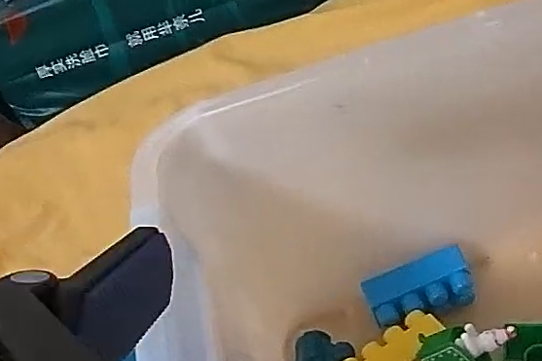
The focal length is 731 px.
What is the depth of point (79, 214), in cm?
39.5
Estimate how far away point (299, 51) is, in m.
0.448
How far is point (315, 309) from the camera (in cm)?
32.6
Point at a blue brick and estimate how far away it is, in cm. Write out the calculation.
Location: (418, 285)
Edge pixels: (368, 305), (471, 271)
Size in the image = √((471 − 368)² + (305 − 271)²) = 108 px
True size ≈ 4.9 cm
Distance from the camera = focal length × true size / size in the image = 731 × 4.9 / 108 = 33.2 cm
